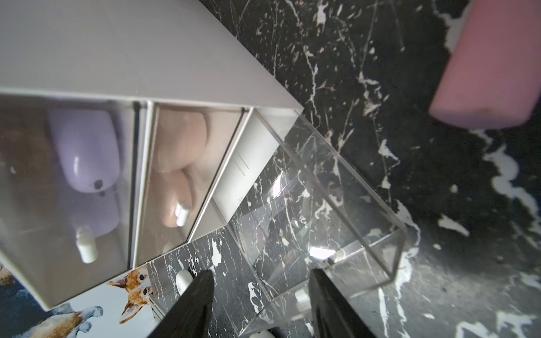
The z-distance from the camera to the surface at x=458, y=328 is 10 cm.
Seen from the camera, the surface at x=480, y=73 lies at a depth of 6 cm.
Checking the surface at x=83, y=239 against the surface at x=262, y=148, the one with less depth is the surface at x=83, y=239.
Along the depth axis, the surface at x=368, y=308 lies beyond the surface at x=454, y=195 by 4 cm.
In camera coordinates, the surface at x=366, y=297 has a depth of 12 cm.
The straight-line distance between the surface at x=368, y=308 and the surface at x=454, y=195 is 9 cm.
